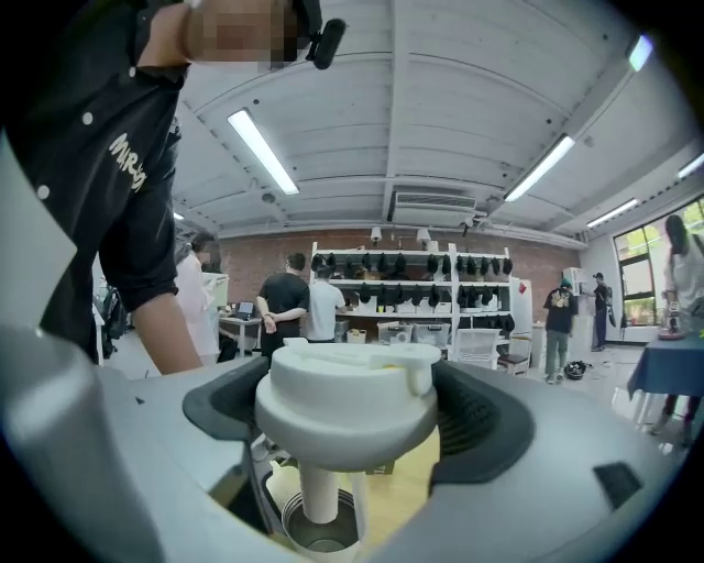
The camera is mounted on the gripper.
At what distance from the camera does pixel (287, 235) appear?
about 3.35 m

Kindly provide the distance between the brick wall near (264, 247) and pixel (391, 330).
about 3.05 m

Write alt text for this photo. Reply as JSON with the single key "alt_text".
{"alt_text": "Fisheye view from a gripper holding a white plastic lid with a tube beneath it, in a bright room with several people and shelves of dark items in the background."}

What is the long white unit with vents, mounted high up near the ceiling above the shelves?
An air conditioner

Pixel (477, 234) vs pixel (429, 195): is the first one farther from the camera? Write 1 for yes and 0 for no.
1

As seen in the photo, which lies farther from the camera: the brick wall near (264, 247) or pixel (463, 295)?
the brick wall near (264, 247)

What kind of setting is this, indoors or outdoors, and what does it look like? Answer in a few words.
Indoors, a bright workshop-like room

